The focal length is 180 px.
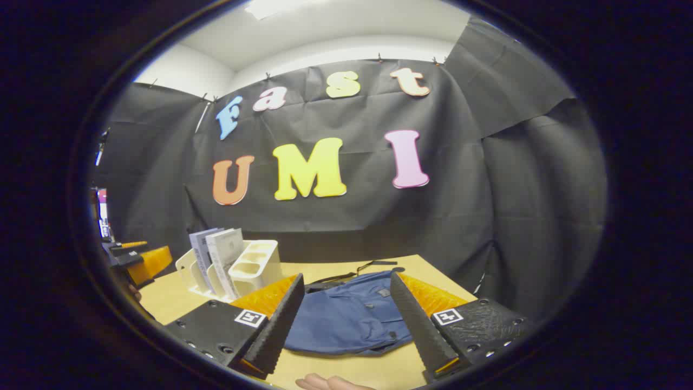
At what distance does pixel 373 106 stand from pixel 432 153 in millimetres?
409

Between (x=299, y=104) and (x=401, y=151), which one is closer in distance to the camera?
(x=401, y=151)

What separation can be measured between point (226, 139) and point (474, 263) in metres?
1.631

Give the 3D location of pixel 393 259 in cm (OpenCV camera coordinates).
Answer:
(24.0, 25.5, 78.9)

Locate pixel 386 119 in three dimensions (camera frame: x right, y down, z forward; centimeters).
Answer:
(21.5, -51.4, 75.0)

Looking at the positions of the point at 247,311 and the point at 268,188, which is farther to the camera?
the point at 268,188

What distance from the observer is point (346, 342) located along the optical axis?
0.230m

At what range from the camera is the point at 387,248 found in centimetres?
78.2

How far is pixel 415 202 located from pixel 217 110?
1551mm

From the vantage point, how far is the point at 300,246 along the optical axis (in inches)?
31.83

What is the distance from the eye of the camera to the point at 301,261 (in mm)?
823

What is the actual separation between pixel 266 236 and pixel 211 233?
0.387 meters

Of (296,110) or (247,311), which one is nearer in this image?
(247,311)

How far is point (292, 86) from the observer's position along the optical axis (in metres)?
0.820

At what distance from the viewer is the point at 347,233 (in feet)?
2.544

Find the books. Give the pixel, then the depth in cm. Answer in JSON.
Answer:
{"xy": [216, 254], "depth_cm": 38.1}

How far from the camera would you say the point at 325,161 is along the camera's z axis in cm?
78.8

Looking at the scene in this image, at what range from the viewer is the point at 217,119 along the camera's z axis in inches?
34.73

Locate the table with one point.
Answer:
(379, 371)
